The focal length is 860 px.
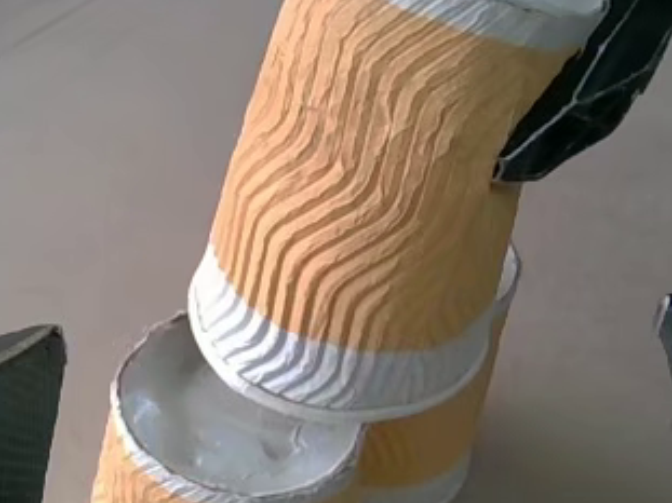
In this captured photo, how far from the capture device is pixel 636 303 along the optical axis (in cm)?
35.2

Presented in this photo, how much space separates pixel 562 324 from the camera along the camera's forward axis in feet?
1.095

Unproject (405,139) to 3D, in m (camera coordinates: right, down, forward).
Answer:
(0.012, -0.019, 0.147)

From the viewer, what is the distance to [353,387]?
165mm

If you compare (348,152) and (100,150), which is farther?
(100,150)

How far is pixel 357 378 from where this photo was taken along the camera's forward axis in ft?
0.538

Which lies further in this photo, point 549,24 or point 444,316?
point 444,316

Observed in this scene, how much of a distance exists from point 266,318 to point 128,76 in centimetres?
28.1

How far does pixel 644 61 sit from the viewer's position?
0.180 meters

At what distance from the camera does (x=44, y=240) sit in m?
0.317

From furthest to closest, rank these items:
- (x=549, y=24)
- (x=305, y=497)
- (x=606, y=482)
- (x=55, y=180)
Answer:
(x=55, y=180), (x=606, y=482), (x=305, y=497), (x=549, y=24)

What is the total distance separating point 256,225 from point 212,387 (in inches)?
1.55

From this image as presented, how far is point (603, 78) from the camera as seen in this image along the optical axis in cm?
17.2

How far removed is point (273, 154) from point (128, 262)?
0.175m

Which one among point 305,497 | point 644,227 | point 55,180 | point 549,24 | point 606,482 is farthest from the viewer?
point 644,227

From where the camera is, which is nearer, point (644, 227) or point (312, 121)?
point (312, 121)

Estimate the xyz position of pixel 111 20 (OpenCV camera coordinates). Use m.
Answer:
(-0.117, -0.120, 0.445)

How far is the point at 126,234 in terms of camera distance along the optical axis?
0.328 meters

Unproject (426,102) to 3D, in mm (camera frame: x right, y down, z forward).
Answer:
(15, -25, 145)

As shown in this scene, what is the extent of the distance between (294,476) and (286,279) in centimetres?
4.0

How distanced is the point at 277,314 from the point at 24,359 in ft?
0.251

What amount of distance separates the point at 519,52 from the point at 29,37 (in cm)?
34.1

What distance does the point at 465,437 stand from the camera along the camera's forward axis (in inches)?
9.62
